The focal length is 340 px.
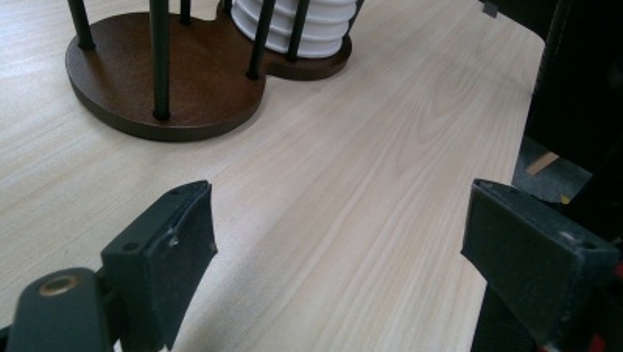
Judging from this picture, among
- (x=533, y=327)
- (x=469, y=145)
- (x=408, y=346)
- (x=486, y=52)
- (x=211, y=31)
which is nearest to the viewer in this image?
(x=533, y=327)

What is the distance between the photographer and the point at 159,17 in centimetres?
12.5

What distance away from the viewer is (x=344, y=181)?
197 millimetres

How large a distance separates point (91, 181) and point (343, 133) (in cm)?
14.4

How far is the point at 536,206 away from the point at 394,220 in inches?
4.52

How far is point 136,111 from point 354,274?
0.135 meters

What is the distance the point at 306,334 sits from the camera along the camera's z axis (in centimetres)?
14.0

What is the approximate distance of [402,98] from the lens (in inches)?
10.62

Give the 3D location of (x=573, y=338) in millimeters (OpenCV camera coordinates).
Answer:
(51, 32, 66)

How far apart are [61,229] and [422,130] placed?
22.6 cm

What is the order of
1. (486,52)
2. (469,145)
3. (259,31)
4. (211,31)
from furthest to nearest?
(486,52) > (469,145) > (211,31) > (259,31)

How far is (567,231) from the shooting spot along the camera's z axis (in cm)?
6.8

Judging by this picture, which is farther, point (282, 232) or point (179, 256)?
point (282, 232)

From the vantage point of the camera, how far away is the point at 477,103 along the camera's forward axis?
0.304 metres

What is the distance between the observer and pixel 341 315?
149mm

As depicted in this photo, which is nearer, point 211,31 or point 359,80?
point 211,31

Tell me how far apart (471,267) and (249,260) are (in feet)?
0.404

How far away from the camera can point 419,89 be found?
0.942ft

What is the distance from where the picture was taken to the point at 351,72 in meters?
0.270

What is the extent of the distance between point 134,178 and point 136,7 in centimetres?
15.2

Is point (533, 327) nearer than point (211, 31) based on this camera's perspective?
Yes

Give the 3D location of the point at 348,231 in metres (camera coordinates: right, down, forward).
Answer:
(0.019, 0.029, 0.177)

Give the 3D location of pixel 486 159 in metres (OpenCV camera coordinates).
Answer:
(0.133, -0.012, 0.257)
